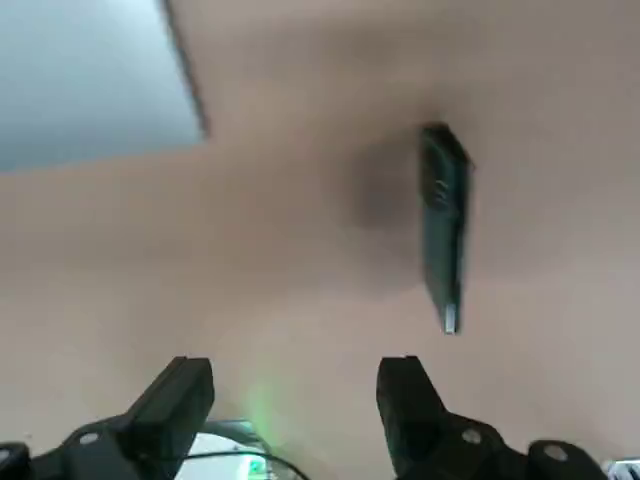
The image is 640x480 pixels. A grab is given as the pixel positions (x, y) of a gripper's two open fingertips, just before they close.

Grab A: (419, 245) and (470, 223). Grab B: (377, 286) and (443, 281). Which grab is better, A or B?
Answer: A

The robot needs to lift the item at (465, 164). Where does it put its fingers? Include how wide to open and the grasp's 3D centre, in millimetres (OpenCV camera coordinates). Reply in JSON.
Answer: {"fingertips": [[421, 242], [467, 236]], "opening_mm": 35, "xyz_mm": [93, -4, 295]}

